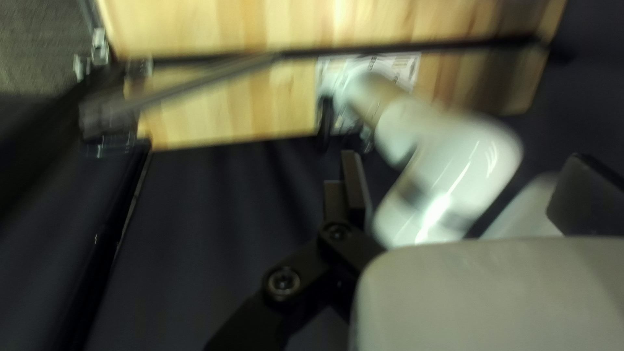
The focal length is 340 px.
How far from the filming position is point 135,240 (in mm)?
684

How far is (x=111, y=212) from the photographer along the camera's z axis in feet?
2.36

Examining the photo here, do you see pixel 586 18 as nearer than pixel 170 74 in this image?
No

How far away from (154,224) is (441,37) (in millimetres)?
666

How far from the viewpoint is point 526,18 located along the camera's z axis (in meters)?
0.62

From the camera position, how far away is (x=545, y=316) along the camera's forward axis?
61 mm

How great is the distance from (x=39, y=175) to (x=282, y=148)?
0.79 metres

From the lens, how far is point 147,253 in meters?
0.65

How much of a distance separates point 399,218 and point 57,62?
56.89 inches

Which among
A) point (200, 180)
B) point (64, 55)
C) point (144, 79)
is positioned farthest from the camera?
point (64, 55)

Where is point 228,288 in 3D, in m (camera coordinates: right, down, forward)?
(-0.137, 0.196, 0.588)

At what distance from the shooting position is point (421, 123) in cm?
38.7

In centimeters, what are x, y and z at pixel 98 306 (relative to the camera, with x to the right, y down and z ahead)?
(-33.6, 21.2, 54.9)

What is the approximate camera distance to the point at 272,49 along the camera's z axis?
21.16 inches

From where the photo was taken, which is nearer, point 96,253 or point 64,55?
point 96,253

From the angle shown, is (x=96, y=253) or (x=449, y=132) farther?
(x=96, y=253)

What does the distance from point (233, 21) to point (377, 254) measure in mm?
500

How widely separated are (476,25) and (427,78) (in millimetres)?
117

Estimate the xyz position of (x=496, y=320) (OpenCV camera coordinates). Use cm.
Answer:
(3.4, 2.6, 6.2)

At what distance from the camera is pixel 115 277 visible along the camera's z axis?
0.60 meters

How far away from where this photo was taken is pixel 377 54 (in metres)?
0.58

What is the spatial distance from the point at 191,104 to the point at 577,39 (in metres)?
0.69

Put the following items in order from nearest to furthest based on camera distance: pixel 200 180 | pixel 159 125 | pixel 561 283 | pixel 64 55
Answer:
pixel 561 283 < pixel 159 125 < pixel 200 180 < pixel 64 55
